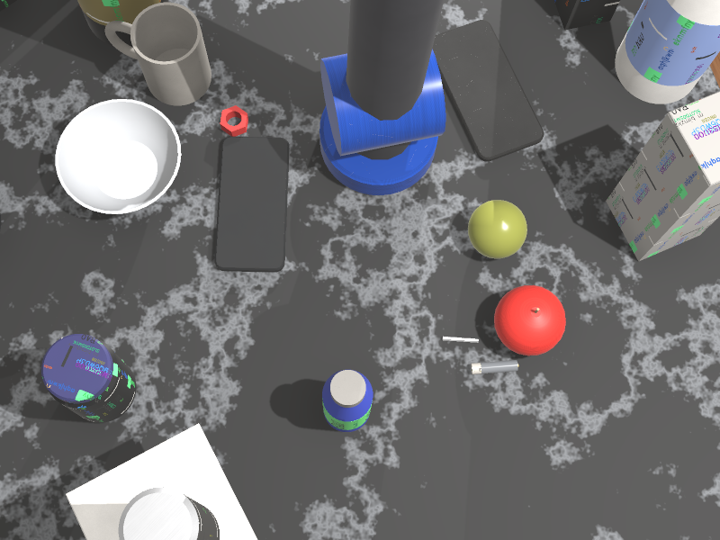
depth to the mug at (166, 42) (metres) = 1.036
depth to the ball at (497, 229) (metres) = 0.946
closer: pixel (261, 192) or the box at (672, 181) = box at (672, 181)
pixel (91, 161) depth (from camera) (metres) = 1.009
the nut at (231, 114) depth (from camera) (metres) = 1.027
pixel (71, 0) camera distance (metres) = 1.070
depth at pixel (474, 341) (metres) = 0.966
